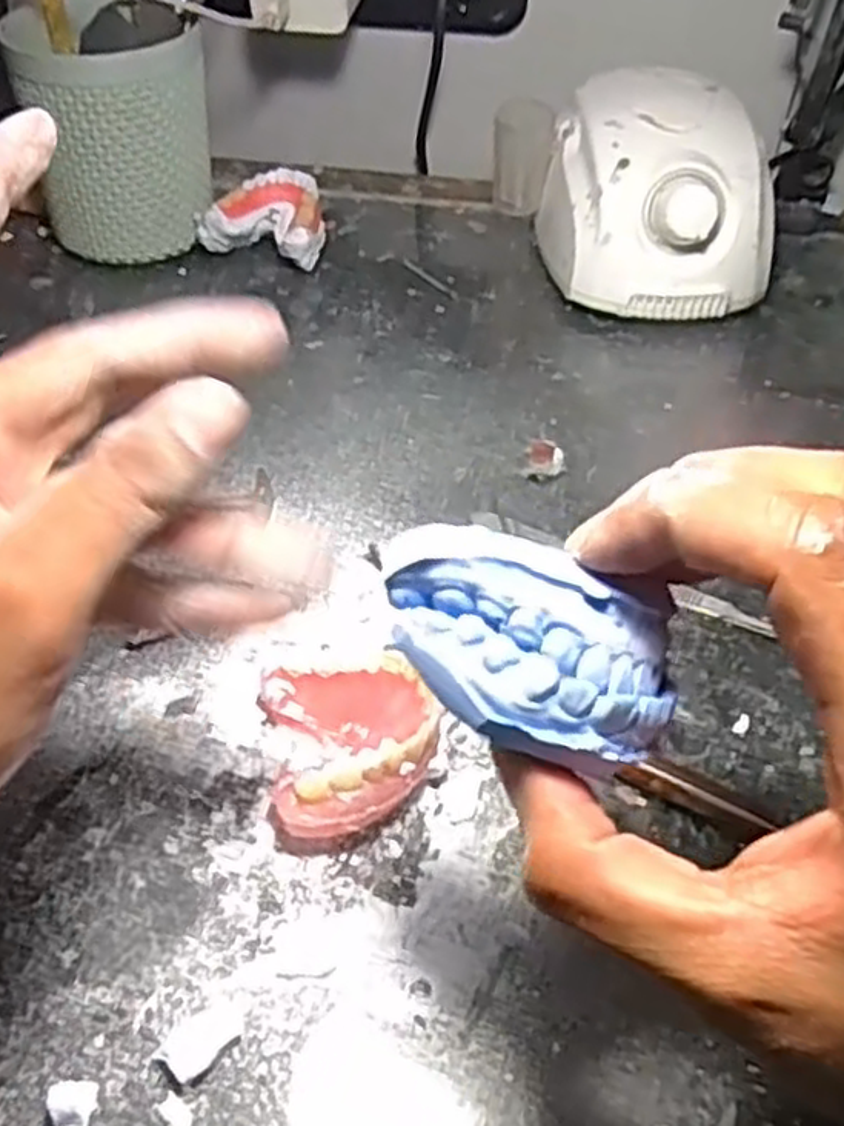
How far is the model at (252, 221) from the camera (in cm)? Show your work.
Endpoints: (196, 224), (326, 224)
Real span ≈ 7.0 cm
Span in the image = 326 − 196 = 130 px
Focal length ≈ 1010 px
Depth = focal length × real span ÷ span in the image = 1010 × 7.0 ÷ 130 = 54.4 cm
